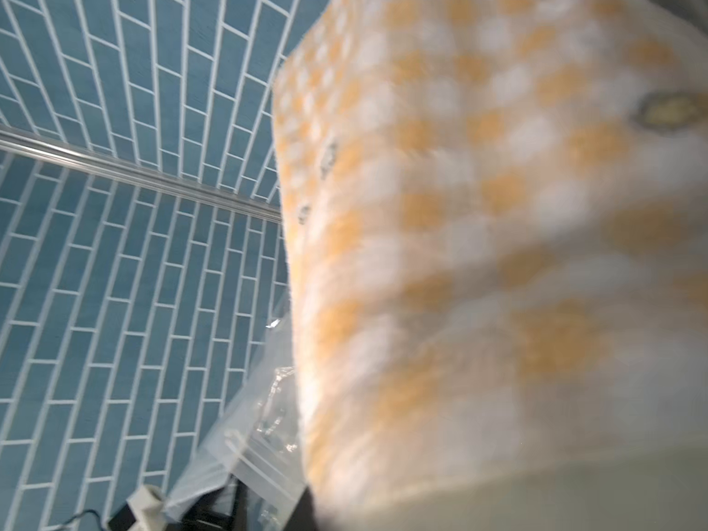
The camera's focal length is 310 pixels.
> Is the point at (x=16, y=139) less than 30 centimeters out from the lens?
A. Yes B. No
B.
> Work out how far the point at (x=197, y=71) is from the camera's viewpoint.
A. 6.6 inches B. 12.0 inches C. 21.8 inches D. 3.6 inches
C.
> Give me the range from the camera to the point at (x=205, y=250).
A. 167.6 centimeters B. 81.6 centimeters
B.
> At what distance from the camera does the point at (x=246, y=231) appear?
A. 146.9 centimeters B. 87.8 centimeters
B.
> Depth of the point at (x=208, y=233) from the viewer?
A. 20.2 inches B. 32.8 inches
B.
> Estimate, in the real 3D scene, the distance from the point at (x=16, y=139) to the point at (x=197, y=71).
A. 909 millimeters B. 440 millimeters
B.
